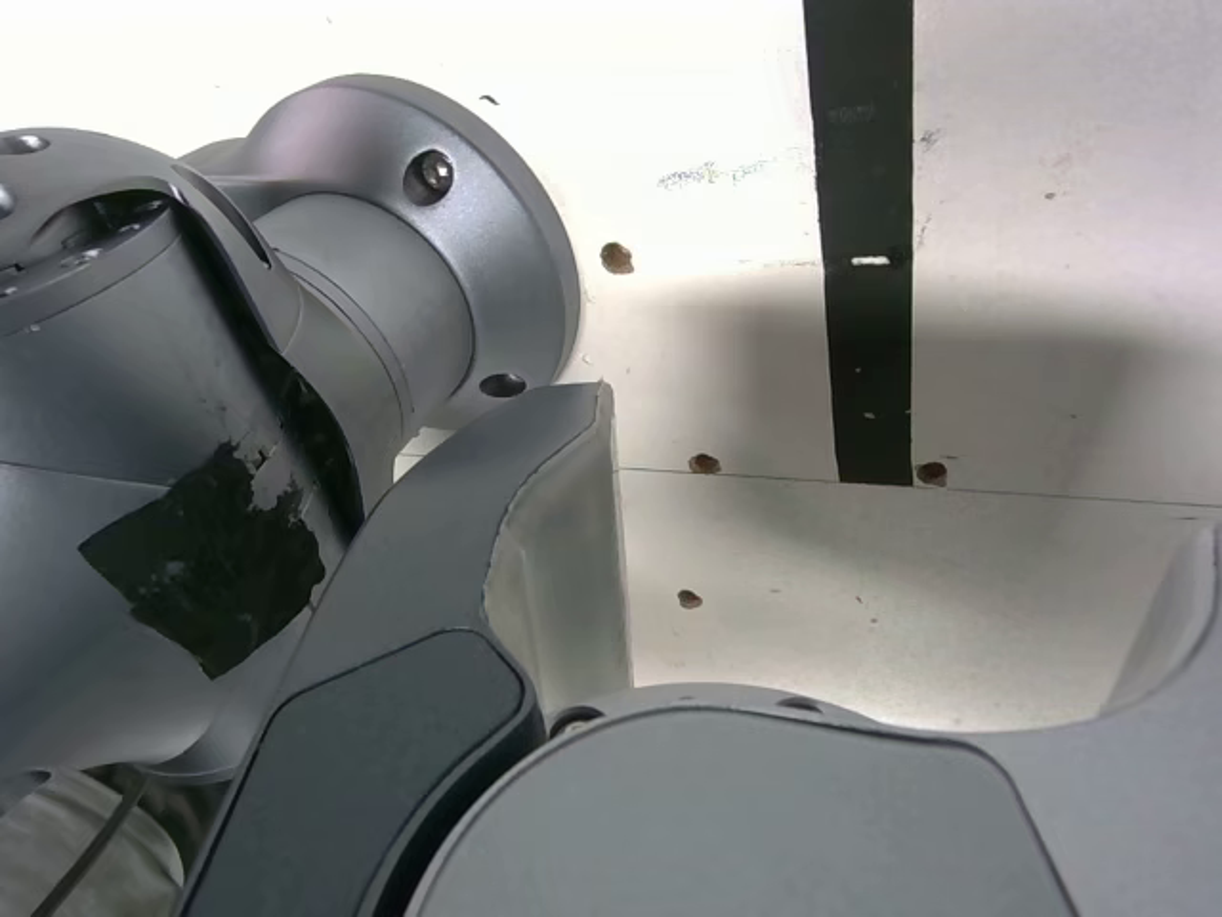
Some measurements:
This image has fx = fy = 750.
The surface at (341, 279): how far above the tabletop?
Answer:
2.0 inches
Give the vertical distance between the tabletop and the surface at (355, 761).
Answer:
5.8 inches
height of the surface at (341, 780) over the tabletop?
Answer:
5.9 inches
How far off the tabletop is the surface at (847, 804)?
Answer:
5.6 inches
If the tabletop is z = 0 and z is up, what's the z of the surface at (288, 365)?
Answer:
3.1 inches
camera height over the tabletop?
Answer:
6.7 inches
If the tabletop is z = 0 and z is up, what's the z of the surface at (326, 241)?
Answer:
1.7 inches
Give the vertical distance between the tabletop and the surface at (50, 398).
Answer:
4.5 inches
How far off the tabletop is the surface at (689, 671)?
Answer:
0.0 inches
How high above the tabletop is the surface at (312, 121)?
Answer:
0.6 inches
